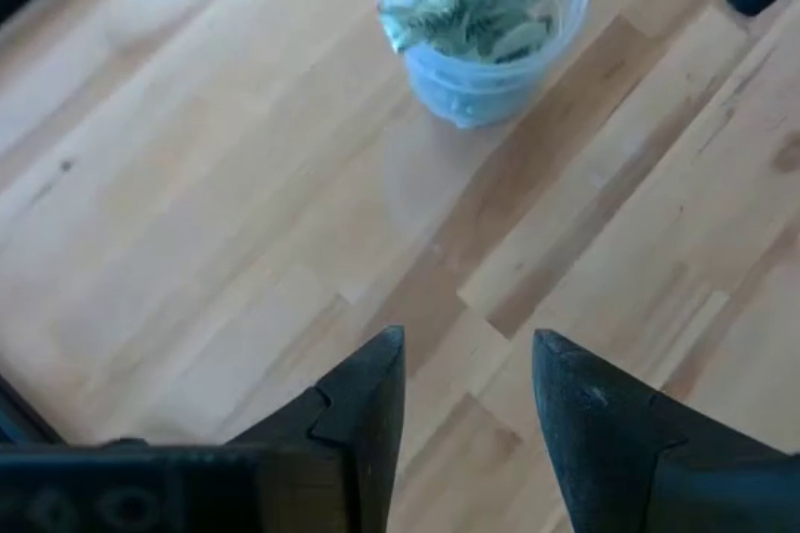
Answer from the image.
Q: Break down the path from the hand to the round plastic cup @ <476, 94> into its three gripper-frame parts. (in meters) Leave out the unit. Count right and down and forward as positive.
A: [0.013, -0.057, 0.174]
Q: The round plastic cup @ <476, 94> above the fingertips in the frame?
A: yes
